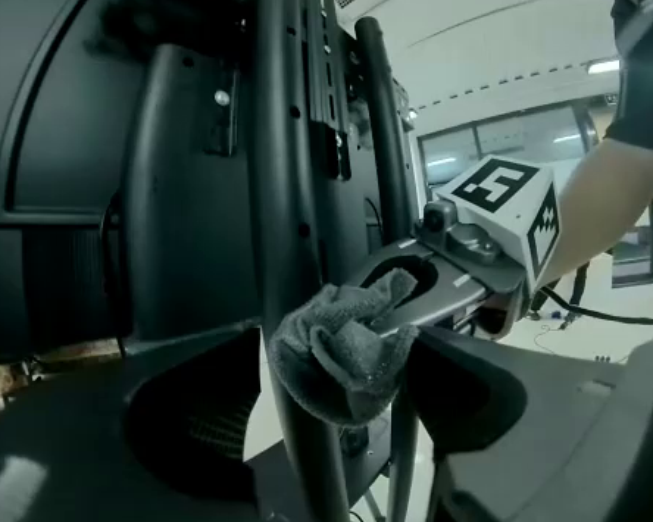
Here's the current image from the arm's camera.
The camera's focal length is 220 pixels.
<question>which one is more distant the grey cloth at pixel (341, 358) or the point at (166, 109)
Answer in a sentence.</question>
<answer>The point at (166, 109) sits farther back.</answer>
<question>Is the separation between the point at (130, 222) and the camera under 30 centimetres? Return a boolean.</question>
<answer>true</answer>
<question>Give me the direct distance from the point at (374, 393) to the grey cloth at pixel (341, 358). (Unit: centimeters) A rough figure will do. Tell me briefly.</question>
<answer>Somewhere around 2 centimetres.</answer>
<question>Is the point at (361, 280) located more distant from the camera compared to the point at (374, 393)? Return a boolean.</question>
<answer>true</answer>
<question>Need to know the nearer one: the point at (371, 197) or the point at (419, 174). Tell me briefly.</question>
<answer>The point at (371, 197), by the look of it.</answer>
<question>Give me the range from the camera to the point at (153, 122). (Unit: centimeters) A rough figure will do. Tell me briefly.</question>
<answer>16 centimetres or so.</answer>
